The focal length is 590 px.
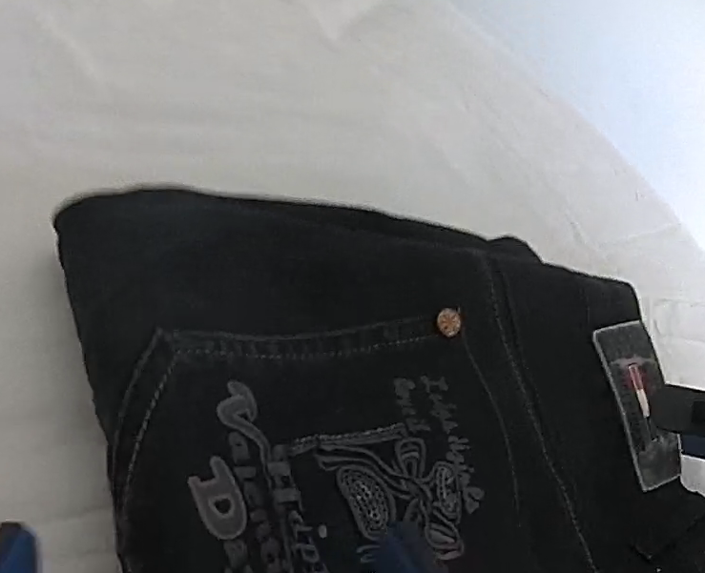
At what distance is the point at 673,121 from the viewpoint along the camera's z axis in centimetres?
142.6

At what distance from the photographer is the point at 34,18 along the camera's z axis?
37.7 centimetres

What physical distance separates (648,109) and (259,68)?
1468 millimetres

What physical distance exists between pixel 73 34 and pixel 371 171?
0.801 feet

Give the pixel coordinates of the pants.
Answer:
(348, 477)

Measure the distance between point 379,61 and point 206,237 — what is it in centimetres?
35.8

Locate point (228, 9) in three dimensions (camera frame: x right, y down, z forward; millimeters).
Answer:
(-102, -266, 500)

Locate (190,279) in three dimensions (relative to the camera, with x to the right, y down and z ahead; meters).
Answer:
(-0.053, -0.003, 0.187)

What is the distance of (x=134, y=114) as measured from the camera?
316mm

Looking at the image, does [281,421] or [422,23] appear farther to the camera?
[422,23]

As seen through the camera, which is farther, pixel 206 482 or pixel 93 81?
pixel 93 81

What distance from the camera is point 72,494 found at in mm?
157

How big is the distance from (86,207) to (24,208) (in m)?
0.058

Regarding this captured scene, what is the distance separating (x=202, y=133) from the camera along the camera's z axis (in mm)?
325

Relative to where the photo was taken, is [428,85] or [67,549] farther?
[428,85]

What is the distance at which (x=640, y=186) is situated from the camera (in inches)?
19.00

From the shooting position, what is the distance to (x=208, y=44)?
425 millimetres

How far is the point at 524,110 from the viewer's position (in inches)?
19.89
